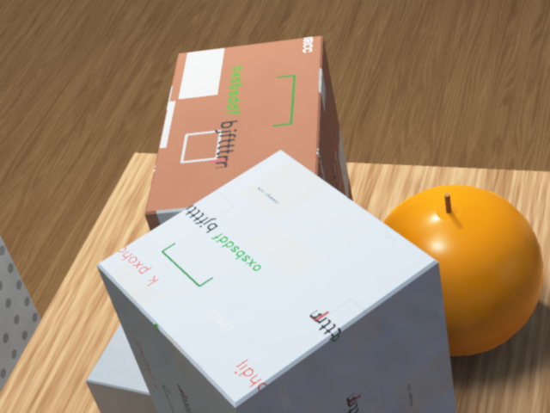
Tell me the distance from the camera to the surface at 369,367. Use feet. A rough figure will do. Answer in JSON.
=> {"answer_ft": 1}
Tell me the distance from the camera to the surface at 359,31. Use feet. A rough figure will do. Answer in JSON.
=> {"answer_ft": 6}
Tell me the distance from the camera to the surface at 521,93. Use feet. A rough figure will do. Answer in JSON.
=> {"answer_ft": 6}
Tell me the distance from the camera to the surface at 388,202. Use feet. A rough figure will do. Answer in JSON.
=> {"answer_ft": 2}
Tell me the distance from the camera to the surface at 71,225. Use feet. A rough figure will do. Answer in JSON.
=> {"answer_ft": 6}
